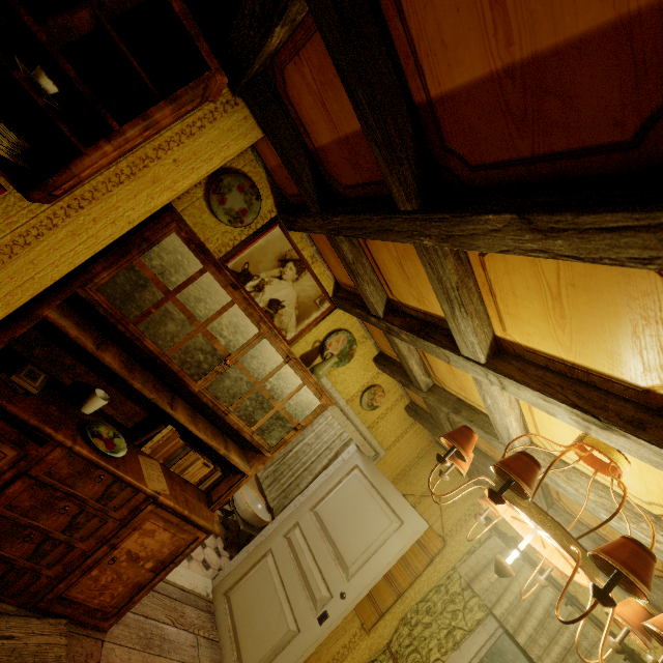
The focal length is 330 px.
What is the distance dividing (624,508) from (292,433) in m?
2.02

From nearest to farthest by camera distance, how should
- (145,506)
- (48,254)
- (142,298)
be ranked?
(48,254), (142,298), (145,506)

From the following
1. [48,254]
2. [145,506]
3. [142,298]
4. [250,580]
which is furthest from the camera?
[250,580]

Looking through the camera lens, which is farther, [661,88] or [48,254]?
[48,254]

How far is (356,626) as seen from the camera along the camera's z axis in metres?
3.30

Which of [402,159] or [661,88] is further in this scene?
[402,159]

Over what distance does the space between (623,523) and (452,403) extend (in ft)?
3.70

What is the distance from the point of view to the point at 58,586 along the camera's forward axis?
2.02 meters

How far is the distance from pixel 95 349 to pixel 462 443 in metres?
2.00

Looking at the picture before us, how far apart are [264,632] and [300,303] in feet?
9.40

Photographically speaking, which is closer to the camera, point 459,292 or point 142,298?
point 459,292

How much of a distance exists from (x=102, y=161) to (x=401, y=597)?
4.19 m

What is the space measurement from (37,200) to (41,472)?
144 centimetres

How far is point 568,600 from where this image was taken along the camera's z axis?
2.57 m

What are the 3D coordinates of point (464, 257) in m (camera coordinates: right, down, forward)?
(0.54, -0.30, 1.34)

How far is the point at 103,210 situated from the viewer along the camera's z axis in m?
1.62

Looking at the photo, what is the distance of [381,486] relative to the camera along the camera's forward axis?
3295mm

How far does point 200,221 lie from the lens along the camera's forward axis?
2328 millimetres

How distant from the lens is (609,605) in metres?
0.96

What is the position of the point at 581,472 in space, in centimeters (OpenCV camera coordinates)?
(136, 77, 181)

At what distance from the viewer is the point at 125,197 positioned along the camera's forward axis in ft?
5.39

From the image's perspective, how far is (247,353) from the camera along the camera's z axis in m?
2.29

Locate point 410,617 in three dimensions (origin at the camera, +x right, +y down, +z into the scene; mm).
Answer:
(726, 2623, 3035)
